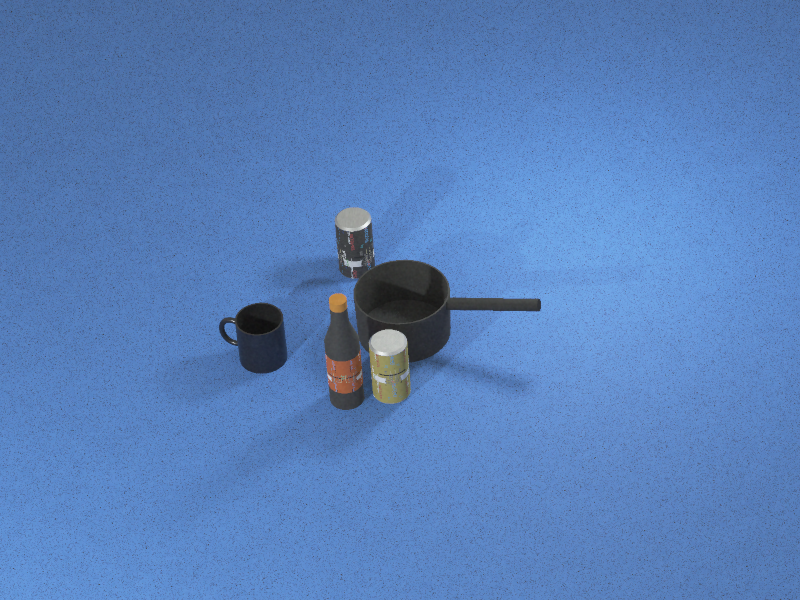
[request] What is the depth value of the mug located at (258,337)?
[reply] 490 cm
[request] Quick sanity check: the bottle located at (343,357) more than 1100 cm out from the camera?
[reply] No
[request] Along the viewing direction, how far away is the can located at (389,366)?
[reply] 482 cm
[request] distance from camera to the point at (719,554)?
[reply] 458 cm
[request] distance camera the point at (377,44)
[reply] 565 cm
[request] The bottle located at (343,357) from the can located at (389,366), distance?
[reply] 8 cm
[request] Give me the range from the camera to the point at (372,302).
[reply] 505 cm
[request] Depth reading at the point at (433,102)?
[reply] 550 cm
